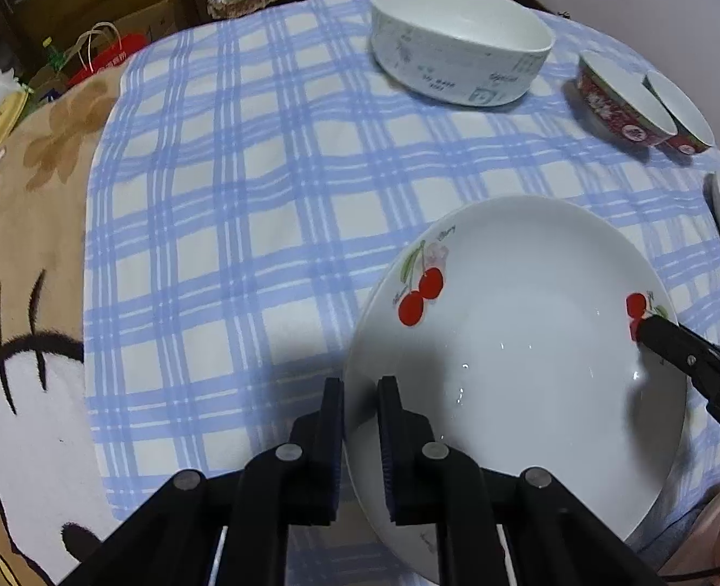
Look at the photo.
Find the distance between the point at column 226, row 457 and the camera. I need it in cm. 15.0 centimetres
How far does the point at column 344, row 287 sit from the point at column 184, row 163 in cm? 14.5 centimetres
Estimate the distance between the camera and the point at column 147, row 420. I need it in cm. 15.3 centimetres
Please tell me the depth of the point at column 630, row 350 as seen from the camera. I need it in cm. 14.3 centimetres
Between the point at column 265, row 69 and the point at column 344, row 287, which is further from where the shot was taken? The point at column 265, row 69
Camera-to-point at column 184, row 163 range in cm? 19.7 centimetres
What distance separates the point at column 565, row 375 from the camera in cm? 14.9 centimetres
